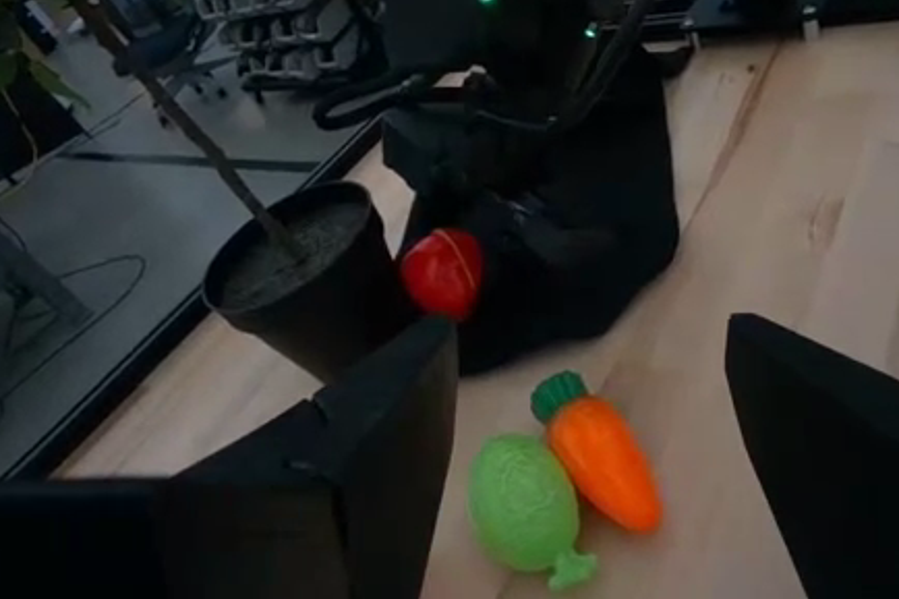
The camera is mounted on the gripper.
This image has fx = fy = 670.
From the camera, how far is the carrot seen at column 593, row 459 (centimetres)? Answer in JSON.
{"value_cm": 30.8}
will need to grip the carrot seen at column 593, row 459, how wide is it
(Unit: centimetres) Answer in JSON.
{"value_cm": 3.4}
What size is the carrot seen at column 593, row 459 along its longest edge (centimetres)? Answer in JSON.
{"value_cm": 9.1}
